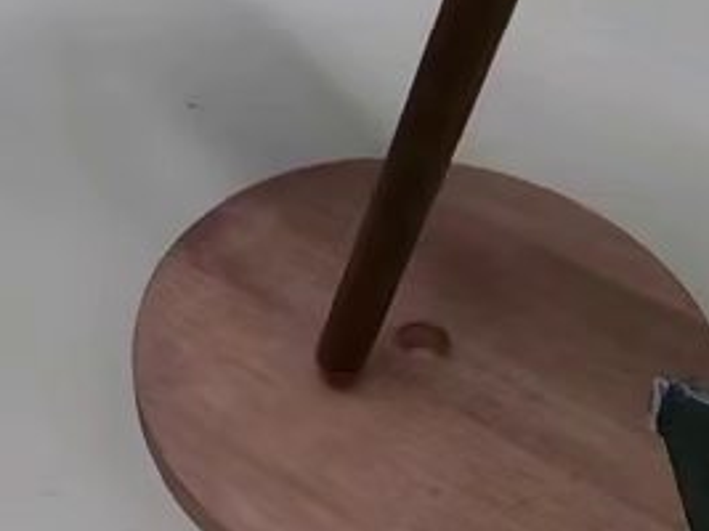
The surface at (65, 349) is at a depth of 25.4 cm.
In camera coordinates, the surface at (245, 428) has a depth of 23.1 cm.
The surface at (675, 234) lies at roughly 31.1 cm from the camera.
